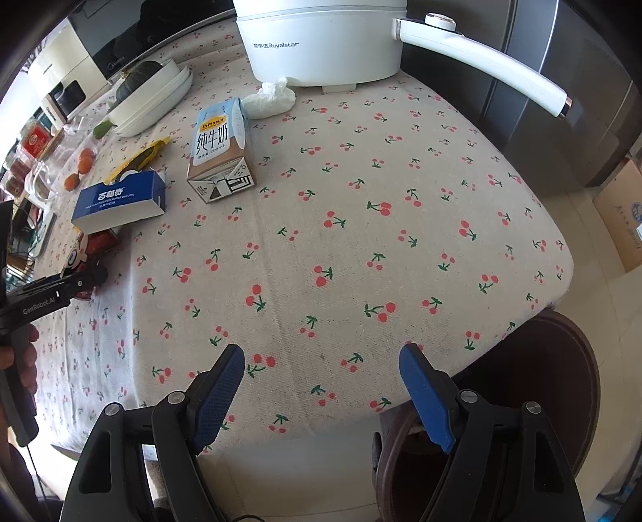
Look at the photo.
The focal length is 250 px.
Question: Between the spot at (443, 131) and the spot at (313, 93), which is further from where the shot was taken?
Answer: the spot at (313, 93)

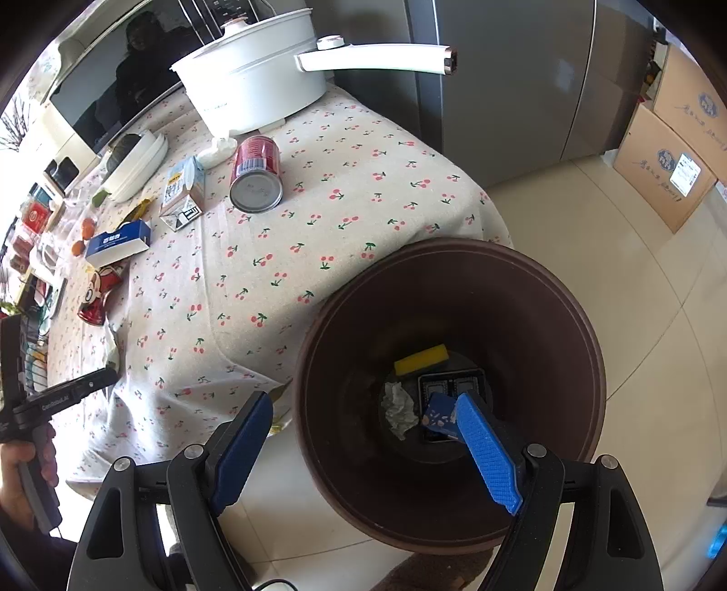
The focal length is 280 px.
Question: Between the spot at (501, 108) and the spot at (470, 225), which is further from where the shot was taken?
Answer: the spot at (501, 108)

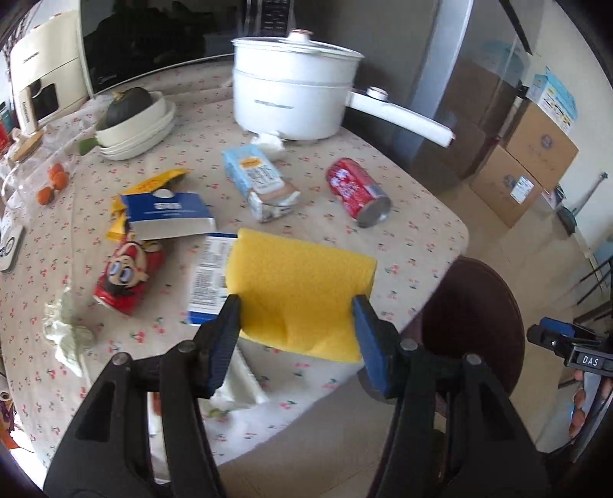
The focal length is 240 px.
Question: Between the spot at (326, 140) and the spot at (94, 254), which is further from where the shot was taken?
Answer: the spot at (326, 140)

